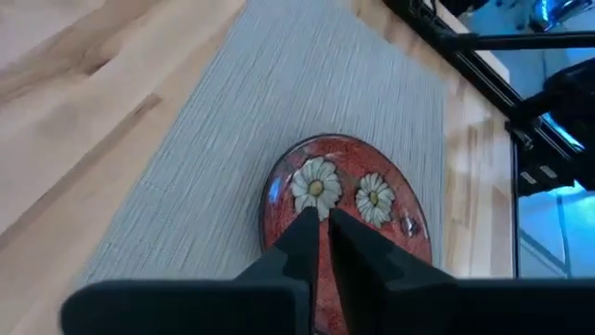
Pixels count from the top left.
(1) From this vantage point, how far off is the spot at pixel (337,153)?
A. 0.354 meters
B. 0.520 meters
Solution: A
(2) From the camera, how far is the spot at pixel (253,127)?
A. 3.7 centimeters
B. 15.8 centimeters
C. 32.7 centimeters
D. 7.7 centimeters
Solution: C
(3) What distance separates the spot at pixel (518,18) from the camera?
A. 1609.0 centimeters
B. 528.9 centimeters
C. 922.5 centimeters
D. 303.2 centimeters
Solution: D
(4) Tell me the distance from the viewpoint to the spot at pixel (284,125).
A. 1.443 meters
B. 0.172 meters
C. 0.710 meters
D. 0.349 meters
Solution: D
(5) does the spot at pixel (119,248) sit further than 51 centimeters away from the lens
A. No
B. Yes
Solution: A
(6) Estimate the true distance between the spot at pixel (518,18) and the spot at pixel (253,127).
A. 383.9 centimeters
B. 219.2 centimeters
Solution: A
